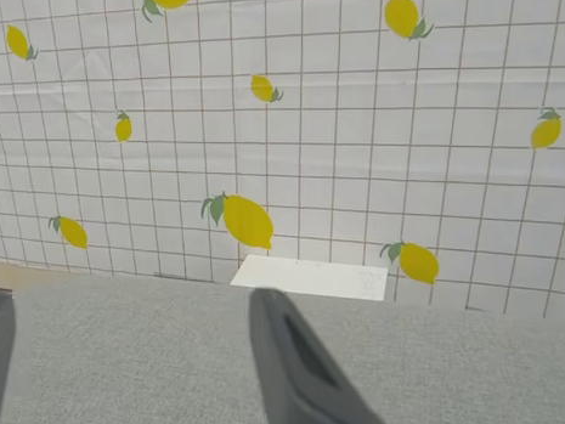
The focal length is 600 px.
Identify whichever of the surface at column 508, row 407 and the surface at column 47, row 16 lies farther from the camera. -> surface at column 47, row 16
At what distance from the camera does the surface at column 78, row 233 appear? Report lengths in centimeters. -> 108.7
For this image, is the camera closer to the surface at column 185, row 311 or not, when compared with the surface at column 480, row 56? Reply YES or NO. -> YES
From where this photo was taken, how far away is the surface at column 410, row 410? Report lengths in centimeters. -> 34.3
